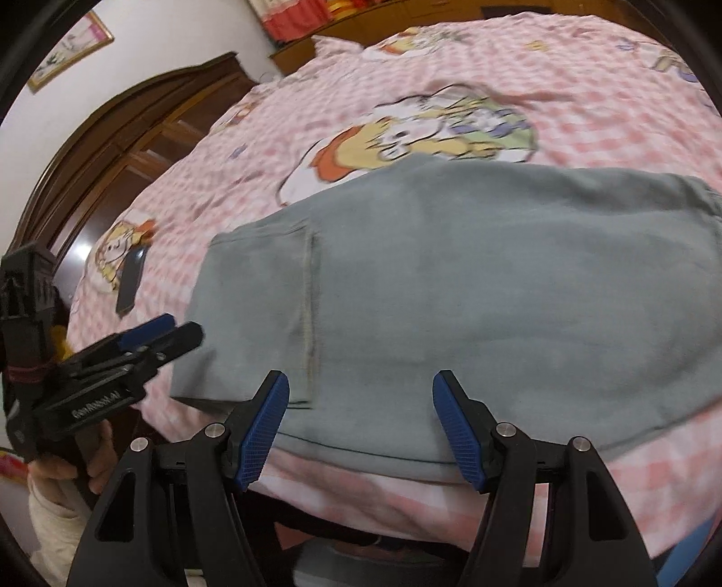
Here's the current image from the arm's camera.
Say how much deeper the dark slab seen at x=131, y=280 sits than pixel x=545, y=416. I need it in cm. 33.7
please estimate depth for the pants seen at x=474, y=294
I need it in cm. 14.2
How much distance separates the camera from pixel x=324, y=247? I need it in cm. 19.7
